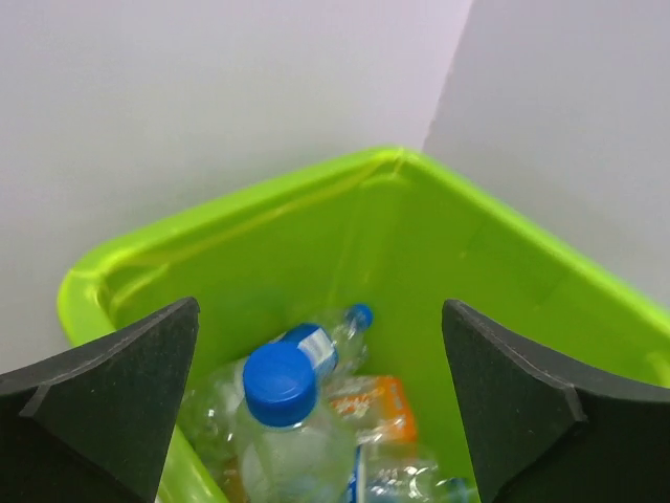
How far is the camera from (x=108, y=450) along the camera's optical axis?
0.091m

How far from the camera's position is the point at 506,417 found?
0.094m

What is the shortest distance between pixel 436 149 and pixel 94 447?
451 millimetres

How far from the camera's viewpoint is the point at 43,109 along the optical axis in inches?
8.09

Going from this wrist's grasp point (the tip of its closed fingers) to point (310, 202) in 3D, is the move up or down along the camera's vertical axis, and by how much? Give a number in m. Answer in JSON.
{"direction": "up", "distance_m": 0.060}

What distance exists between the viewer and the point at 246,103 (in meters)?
0.282

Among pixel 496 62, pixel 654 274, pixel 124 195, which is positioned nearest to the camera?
pixel 124 195

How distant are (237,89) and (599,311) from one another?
0.296m

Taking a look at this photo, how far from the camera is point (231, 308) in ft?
1.063

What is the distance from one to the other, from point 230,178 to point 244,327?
127mm

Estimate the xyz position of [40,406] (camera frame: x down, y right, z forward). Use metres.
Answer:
(0.026, -0.052, 0.070)

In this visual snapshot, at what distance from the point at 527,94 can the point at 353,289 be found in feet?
0.845

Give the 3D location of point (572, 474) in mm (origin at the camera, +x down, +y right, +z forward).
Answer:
(37, 40, 69)

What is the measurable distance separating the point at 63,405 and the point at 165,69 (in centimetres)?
21.1

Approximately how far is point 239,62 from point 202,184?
9.0 centimetres

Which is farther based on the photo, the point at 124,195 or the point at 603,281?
the point at 603,281

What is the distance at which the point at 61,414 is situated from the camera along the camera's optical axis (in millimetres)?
76

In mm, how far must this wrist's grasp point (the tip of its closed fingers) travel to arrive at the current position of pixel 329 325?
303

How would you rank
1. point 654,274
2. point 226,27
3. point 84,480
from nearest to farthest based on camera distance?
point 84,480
point 226,27
point 654,274

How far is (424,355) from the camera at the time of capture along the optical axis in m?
0.437

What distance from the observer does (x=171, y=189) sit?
0.285 meters

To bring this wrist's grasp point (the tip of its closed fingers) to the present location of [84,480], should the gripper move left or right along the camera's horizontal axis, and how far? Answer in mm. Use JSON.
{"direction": "left", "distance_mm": 45}

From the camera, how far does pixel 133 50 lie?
215 millimetres

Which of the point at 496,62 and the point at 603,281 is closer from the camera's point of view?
the point at 603,281

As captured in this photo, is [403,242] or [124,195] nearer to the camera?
[124,195]

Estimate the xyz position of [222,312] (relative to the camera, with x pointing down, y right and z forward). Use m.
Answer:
(0.044, -0.090, 0.318)

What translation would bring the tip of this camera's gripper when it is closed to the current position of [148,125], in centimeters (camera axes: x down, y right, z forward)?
(-9.8, -10.8, 9.7)
